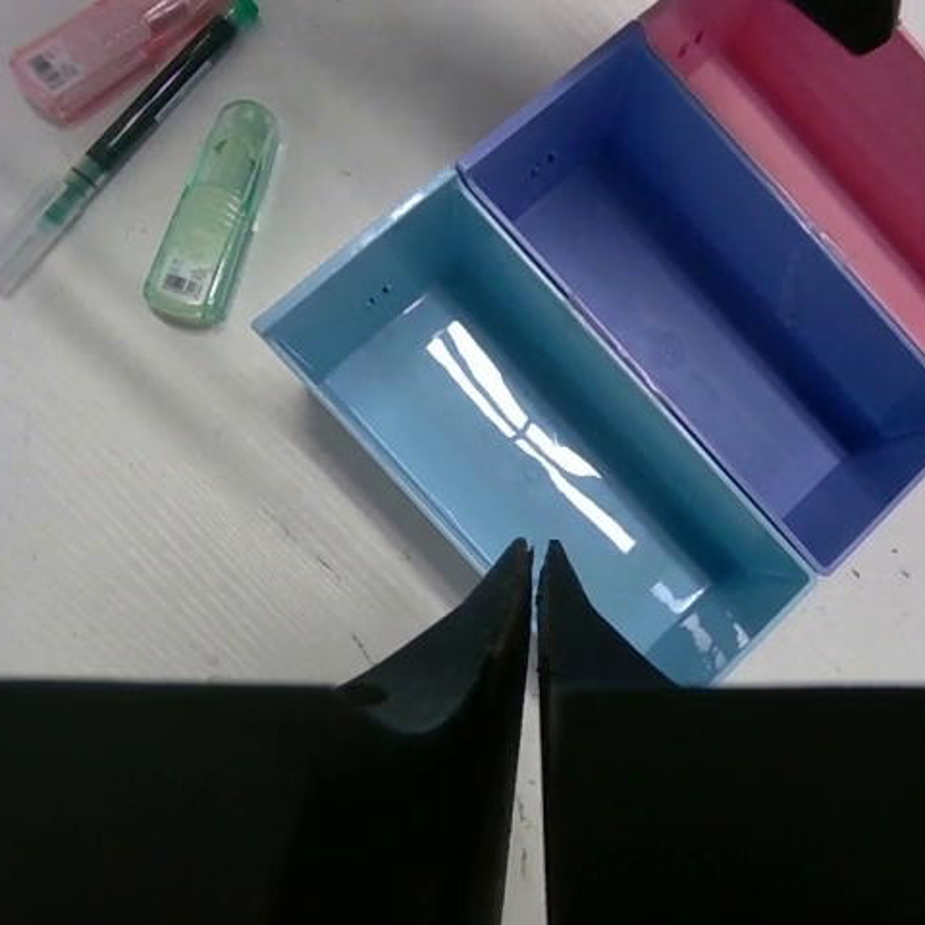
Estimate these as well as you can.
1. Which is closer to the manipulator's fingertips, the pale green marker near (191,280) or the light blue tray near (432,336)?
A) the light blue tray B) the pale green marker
A
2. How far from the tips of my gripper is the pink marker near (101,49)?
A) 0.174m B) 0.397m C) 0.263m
C
